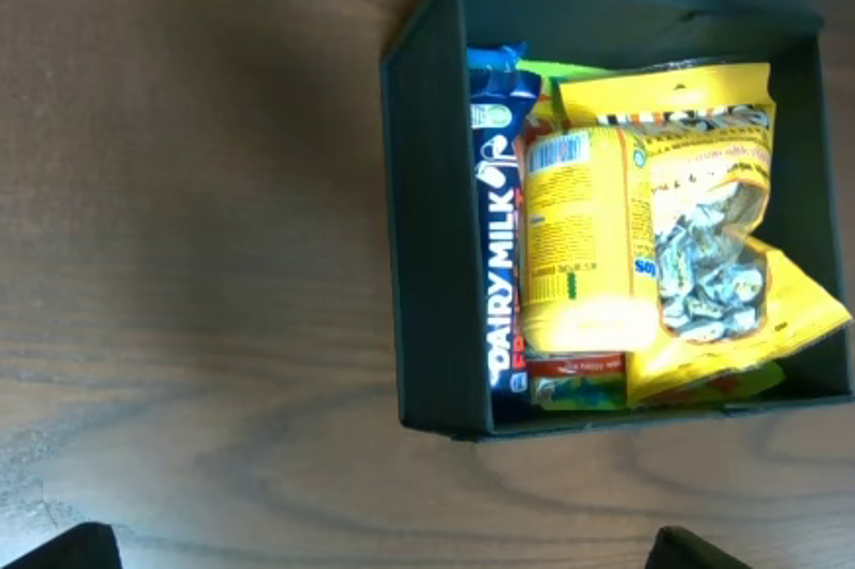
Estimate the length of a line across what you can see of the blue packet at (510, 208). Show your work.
Real span ≈ 15.8 cm
Endpoints: (502, 46), (521, 398)
Apparent span = √((521 - 502)² + (398 - 46)²) = 353 px
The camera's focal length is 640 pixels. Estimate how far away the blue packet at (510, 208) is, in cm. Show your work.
Distance from the camera = focal length × real span / apparent span = 640 × 15.8 / 353 = 28.6 cm
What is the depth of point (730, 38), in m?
0.31
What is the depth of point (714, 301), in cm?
29.5
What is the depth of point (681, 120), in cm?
31.2
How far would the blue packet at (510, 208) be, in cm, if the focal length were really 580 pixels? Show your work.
Distance from the camera = focal length × real span / apparent span = 580 × 15.8 / 353 = 26.0 cm
